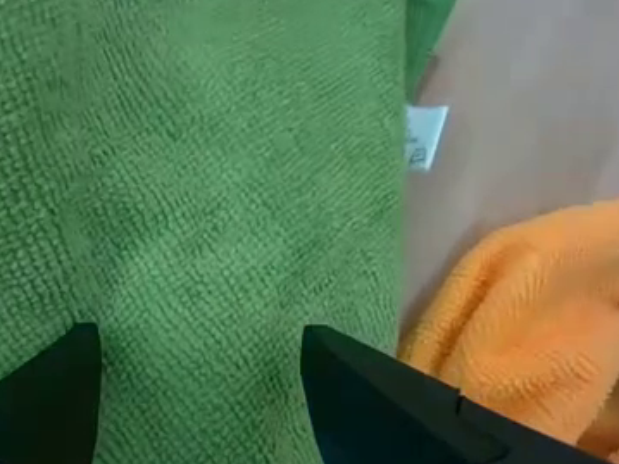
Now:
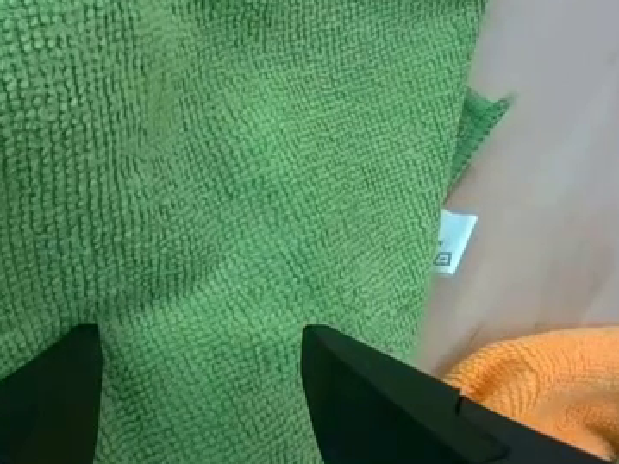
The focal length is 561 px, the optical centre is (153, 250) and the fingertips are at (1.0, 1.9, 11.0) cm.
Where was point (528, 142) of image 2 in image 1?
[490, 22]
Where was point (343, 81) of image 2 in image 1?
[273, 0]
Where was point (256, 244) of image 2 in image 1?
[209, 178]
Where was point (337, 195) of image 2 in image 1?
[284, 114]
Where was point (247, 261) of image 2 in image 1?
[205, 196]
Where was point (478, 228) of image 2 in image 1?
[451, 119]
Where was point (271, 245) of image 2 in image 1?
[224, 177]
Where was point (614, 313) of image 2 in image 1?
out of view
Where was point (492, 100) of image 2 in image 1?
out of view
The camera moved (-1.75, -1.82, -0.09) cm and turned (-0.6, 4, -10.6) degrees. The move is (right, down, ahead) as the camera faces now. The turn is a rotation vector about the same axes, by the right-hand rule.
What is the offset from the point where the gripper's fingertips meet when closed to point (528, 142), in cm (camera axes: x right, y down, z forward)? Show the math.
Same point in image 1: (490, 22)
Lens distortion: small
With the camera's turn undone = (490, 22) rotated by (0.6, -4, 10.6) degrees = (475, 85)
Shift in y = 85 - 142 = -57 px
Pixels from centre = 85 - 250 = -165 px
Depth = (focal length × move down - pixels from centre × move ahead) / shift = (561 × (-1.82) - (-165) × (-0.09)) / (-57) = (-1021.02 - 14.85) / (-57) = -1035.87 / (-57) = 18.2 cm
Right of the camera ≈ 12.4 cm
Down from the camera ≈ -3.5 cm
From the fingertips = (right, down, depth) - fingertips = (12.4, -3.5, 18.2) - (1.0, 1.9, 11.0) = (11.4, -5.4, 7.2) cm
Between the fingers? no
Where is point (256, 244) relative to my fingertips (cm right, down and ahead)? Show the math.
Same point in image 1: (209, 178)
Lens distortion: small
With the camera's turn undone = (209, 178) rotated by (0.6, -4, 10.6) degrees = (183, 180)
Shift in x = 183 - 256 = -73 px
Pixels from centre = 183 - 153 = 30 px
Depth = (focal length × move right - pixels from centre × move ahead) / shift = (561 × (-1.75) - 30 × (-0.09)) / (-73) = (-981.75 - (-2.7)) / (-73) = -979.05 / (-73) = 13.4 cm
Right of the camera = (x - centre x) × depth / focal length = (256 - 153) × 13.4 / 561 = 2.5 cm
Down from the camera = (y - centre y) × depth / focal length = (244 - 250) × 13.4 / 561 = -0.1 cm
From the fingertips = (right, down, depth) - fingertips = (2.5, -0.1, 13.4) - (1.0, 1.9, 11.0) = (1.5, -2.0, 2.4) cm
Between the fingers? no
